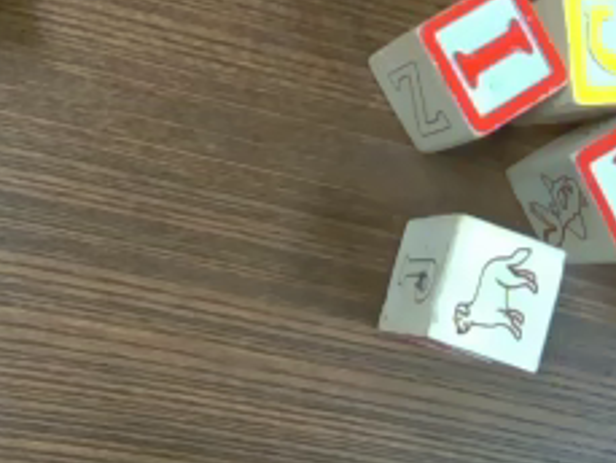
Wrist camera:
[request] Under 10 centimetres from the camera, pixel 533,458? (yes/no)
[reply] No.
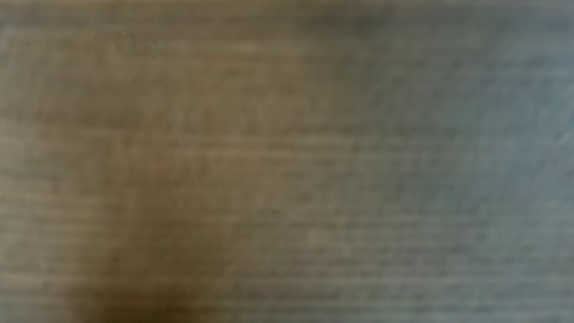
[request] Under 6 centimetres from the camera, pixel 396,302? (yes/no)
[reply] No.
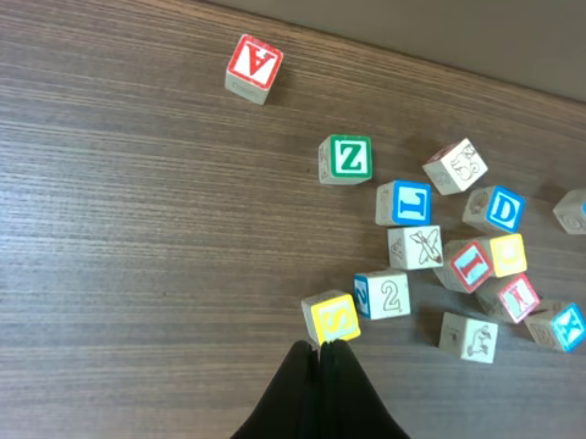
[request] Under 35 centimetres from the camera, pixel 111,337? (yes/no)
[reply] Yes.
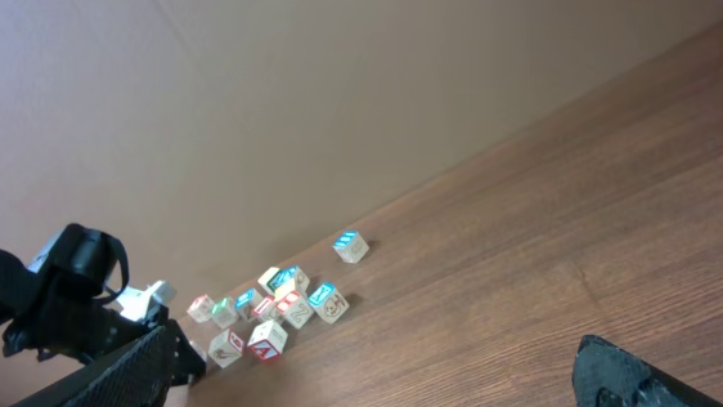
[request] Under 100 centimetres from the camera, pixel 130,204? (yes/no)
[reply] Yes.
